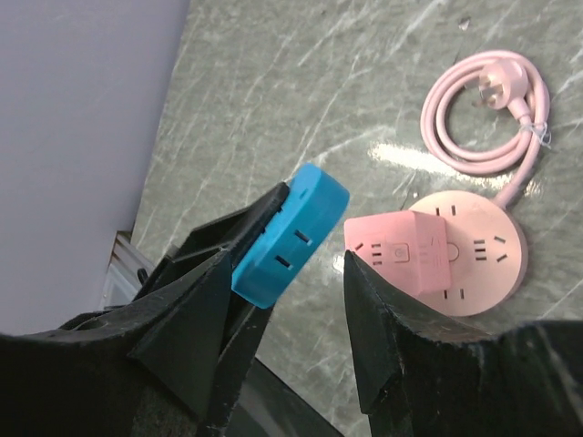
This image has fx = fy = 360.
If paper is unrolled rightward across the image from beyond both, which of the plug or the pink cube near <405, 250> vanishes under it first? Answer: the plug
After exchanging the positions of the plug and the pink cube near <405, 250>, would the camera see the pink cube near <405, 250> as the nearer of the two? Answer: yes
Would packing the pink cube near <405, 250> away shrink the tally of items right of the gripper in the camera's view? Answer: yes
